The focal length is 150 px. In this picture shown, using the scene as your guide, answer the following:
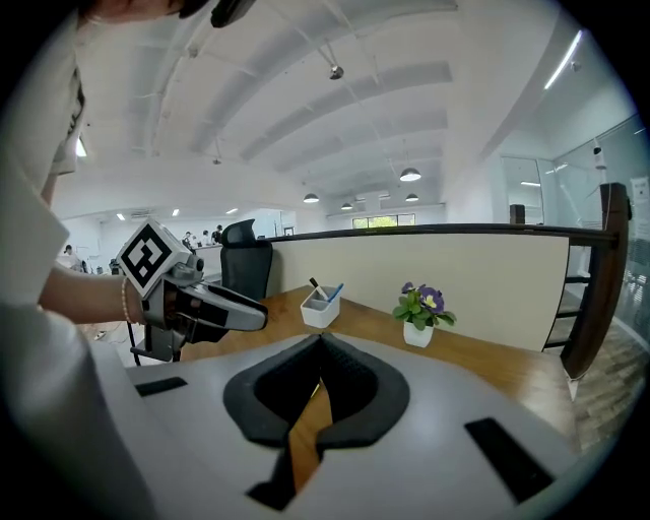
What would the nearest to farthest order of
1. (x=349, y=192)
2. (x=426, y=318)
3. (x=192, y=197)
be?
(x=426, y=318)
(x=192, y=197)
(x=349, y=192)

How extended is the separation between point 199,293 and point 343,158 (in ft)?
17.815

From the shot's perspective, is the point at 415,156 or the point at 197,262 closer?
the point at 197,262

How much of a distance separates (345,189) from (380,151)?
229.1cm

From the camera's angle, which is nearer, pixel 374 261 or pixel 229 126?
pixel 374 261

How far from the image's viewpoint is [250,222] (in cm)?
87.4

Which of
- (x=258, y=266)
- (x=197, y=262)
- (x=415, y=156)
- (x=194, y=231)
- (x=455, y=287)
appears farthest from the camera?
(x=194, y=231)

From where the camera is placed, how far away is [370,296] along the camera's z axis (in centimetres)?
65.0

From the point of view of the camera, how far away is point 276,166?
182.67 inches

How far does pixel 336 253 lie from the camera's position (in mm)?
724

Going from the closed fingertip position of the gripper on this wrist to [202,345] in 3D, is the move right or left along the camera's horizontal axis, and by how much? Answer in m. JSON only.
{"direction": "left", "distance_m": 0.344}

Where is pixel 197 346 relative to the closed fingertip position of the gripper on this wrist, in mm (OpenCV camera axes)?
(-358, 205, 226)

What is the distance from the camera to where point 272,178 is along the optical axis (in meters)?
5.028

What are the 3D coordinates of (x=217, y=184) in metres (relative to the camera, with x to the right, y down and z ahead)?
(-3.135, -2.181, 3.778)

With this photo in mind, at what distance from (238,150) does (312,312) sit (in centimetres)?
508.5

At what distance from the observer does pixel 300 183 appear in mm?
5831

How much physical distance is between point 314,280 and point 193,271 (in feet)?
1.337

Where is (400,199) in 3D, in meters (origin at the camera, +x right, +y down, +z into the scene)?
(3.110, -2.351, 5.608)

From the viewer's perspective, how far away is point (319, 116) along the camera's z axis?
2732 mm

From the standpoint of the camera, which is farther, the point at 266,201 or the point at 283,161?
the point at 266,201

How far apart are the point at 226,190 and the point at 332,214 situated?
4437 millimetres

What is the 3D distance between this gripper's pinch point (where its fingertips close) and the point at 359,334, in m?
0.340

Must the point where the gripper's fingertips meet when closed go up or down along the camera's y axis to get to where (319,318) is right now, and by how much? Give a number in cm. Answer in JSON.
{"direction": "down", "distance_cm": 12.5}

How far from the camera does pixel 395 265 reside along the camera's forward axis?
58.2 centimetres

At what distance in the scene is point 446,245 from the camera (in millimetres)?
473

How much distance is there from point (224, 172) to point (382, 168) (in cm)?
517.4

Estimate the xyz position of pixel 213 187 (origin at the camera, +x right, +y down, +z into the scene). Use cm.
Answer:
(-322.2, -206.9, 371.9)
